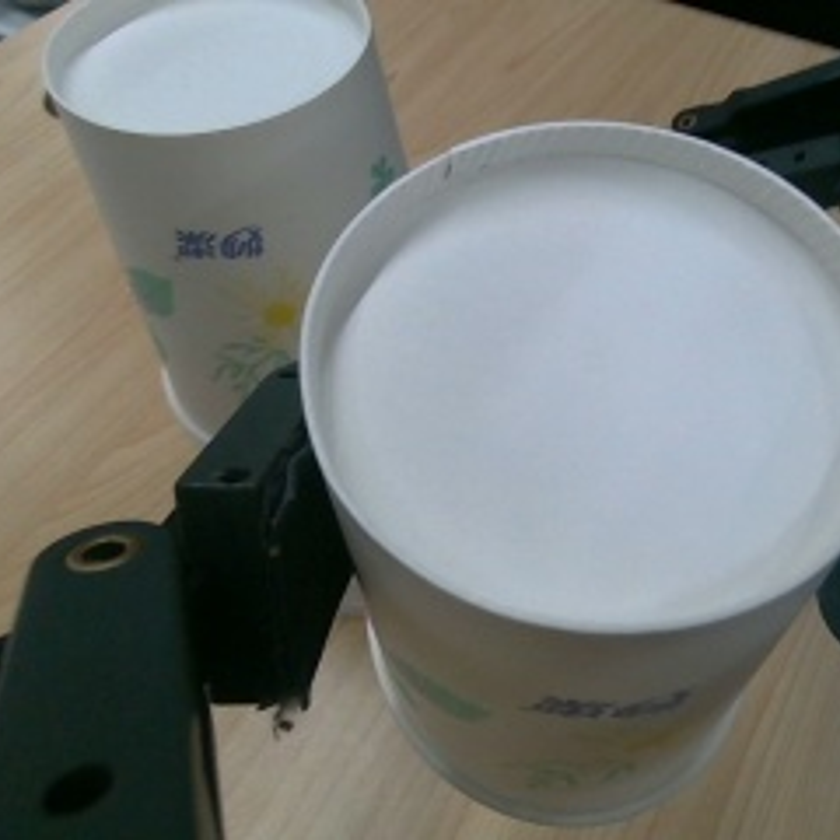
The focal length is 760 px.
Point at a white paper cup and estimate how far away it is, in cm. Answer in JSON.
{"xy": [222, 103], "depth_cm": 12.1}
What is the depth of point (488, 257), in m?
0.081
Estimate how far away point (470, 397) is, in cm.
7.4
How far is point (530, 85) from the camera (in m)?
0.422
